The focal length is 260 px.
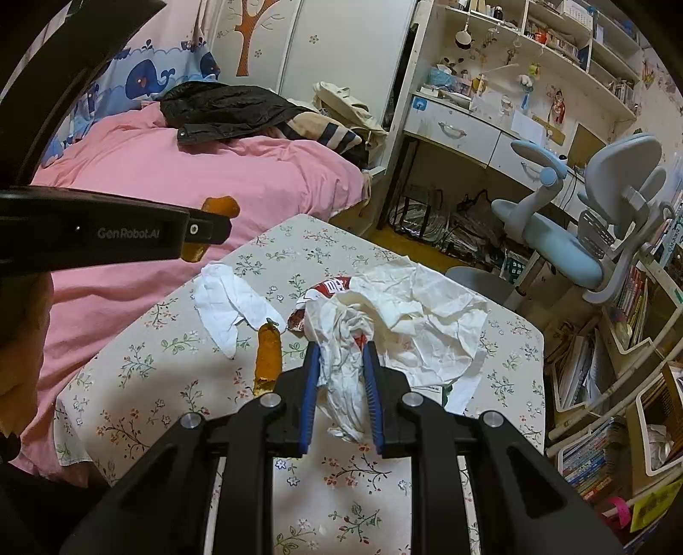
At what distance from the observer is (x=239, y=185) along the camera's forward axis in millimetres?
436

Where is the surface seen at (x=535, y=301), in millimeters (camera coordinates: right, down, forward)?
(764, 57, 832)

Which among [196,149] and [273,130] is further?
[273,130]

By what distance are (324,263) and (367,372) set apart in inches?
12.25

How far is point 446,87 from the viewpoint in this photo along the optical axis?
98.8 centimetres

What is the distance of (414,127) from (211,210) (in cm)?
115.0

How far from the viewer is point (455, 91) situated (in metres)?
1.009

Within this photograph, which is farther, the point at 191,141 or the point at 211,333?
the point at 191,141

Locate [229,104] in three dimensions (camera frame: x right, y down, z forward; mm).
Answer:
(-393, -635, 693)

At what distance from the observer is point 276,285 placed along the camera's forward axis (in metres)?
0.339

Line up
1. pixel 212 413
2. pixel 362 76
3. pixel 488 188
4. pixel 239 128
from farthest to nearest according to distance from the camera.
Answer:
pixel 488 188 > pixel 362 76 > pixel 239 128 > pixel 212 413

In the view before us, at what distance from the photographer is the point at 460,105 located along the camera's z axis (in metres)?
0.881

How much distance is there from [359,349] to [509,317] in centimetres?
39.5

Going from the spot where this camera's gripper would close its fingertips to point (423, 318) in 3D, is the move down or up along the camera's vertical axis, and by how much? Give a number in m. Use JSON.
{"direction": "up", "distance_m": 0.021}

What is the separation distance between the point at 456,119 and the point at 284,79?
875mm

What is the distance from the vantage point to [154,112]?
0.774 m

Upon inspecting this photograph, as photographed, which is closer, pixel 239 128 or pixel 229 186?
pixel 229 186

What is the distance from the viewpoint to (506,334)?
14.18 inches

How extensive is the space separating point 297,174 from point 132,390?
54.5 cm

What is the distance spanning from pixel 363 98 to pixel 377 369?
1240 millimetres

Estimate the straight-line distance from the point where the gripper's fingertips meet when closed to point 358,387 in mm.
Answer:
26

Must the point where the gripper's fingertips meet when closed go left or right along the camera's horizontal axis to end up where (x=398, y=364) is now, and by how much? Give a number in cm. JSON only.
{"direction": "right", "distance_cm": 2.6}

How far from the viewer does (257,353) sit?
25.9cm

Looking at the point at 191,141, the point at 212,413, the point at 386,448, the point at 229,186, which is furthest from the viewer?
the point at 191,141

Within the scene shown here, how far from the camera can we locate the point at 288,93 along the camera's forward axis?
1062 millimetres

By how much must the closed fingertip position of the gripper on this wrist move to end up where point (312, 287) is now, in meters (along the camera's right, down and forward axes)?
(-0.036, -0.035, 0.179)

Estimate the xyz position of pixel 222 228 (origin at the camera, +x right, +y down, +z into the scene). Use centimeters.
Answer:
(-7.2, -3.5, 14.5)
